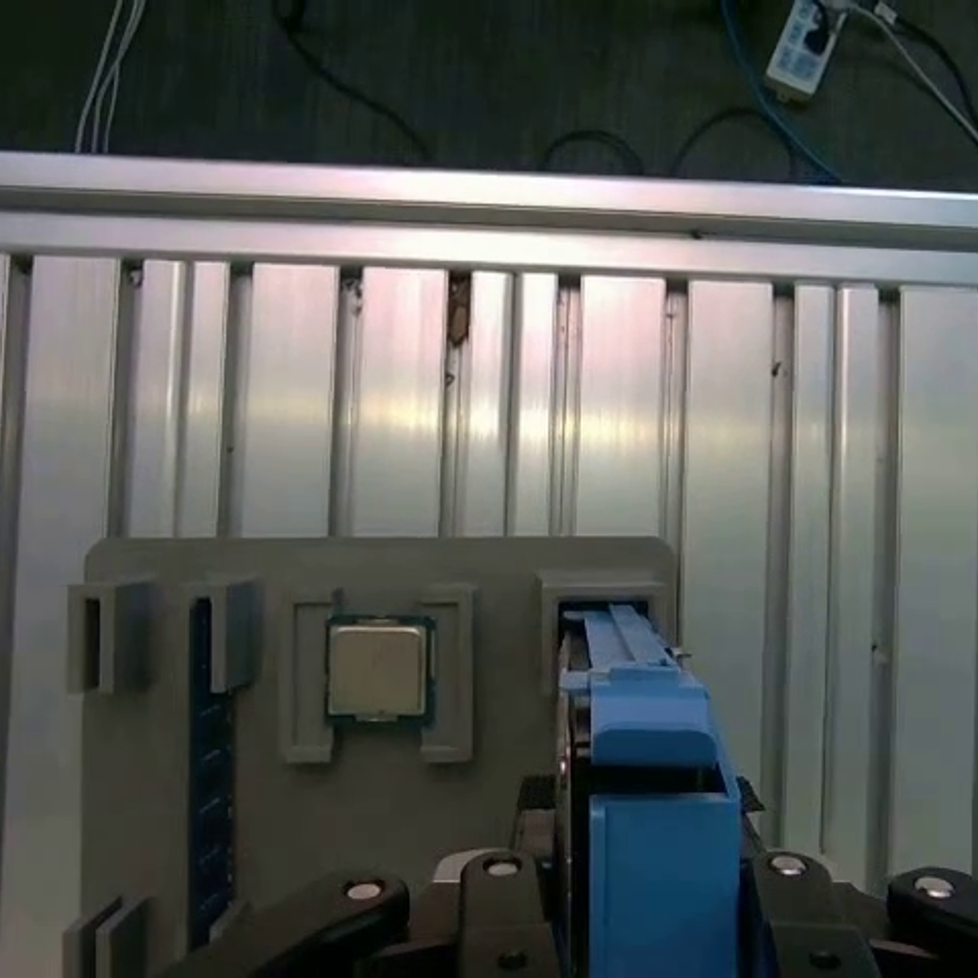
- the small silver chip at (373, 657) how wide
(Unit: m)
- 0.033 m
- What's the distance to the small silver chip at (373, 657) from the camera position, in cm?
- 26.9 cm
